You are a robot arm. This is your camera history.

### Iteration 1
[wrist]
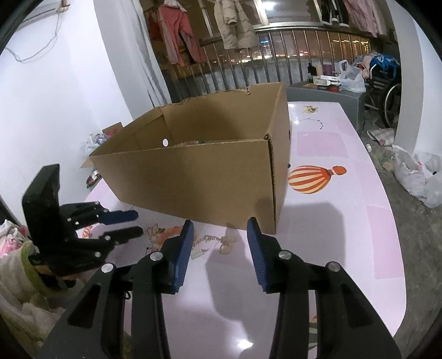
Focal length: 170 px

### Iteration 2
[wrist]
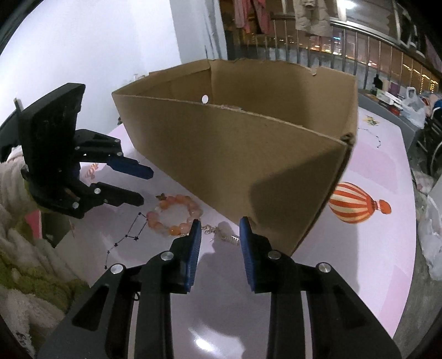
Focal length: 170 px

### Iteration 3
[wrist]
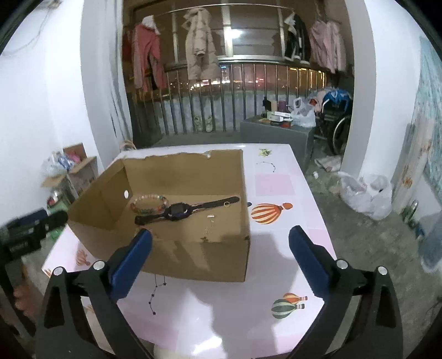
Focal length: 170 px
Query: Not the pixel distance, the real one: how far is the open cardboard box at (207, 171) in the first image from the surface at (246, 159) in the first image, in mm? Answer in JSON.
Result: {"result_mm": 37}
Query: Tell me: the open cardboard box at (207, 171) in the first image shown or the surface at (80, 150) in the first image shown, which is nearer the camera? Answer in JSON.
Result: {"result": "open cardboard box at (207, 171) in the first image shown"}
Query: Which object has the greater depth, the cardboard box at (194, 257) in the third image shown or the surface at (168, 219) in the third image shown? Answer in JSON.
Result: {"result": "surface at (168, 219) in the third image shown"}
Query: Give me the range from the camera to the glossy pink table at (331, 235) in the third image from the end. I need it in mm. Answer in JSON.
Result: {"result_mm": 148}
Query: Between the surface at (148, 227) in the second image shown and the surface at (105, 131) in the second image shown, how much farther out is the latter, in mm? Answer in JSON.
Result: {"result_mm": 1112}
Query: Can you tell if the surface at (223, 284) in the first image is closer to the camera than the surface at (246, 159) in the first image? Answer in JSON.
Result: {"result": false}
